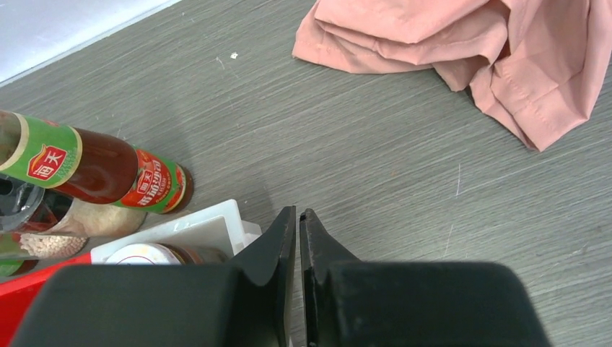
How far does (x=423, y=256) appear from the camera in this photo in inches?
10.12

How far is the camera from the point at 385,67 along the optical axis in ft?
0.956

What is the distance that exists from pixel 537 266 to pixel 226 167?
279mm

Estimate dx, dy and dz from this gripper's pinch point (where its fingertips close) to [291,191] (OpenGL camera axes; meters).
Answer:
(-0.007, 0.004, -0.144)

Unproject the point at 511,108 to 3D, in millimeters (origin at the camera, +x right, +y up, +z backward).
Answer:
(175, 57, -259)

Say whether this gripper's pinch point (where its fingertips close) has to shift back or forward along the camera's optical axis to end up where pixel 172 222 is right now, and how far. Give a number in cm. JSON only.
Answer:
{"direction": "forward", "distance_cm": 7.5}

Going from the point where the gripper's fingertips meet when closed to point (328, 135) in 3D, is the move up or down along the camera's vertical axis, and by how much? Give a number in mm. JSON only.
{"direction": "up", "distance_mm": 58}

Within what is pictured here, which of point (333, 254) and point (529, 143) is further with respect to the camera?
point (529, 143)

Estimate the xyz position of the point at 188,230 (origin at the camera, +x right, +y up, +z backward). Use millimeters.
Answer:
(-82, -39, -225)

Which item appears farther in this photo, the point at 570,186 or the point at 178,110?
the point at 178,110

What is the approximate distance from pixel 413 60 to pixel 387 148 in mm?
79

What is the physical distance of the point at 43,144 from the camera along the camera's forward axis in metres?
0.177

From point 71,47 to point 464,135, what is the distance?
476 mm

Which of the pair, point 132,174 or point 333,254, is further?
point 132,174

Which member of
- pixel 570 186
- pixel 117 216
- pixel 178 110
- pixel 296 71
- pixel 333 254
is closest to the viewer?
pixel 333 254

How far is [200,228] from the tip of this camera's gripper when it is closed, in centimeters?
10.6

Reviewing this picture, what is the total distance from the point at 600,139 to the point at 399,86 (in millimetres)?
164

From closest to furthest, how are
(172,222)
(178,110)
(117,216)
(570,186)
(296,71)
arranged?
(172,222) → (570,186) → (117,216) → (296,71) → (178,110)

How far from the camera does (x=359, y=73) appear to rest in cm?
30.2

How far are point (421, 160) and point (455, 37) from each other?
0.101 m

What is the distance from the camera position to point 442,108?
0.918 ft

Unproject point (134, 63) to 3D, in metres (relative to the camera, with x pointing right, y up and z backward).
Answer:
(-0.200, 0.135, -0.369)

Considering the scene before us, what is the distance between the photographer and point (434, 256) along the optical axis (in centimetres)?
25.5

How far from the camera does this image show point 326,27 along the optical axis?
0.930 feet

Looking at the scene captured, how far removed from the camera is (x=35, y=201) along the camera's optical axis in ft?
0.718

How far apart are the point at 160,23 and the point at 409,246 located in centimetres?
37.5

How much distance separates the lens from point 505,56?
0.244m
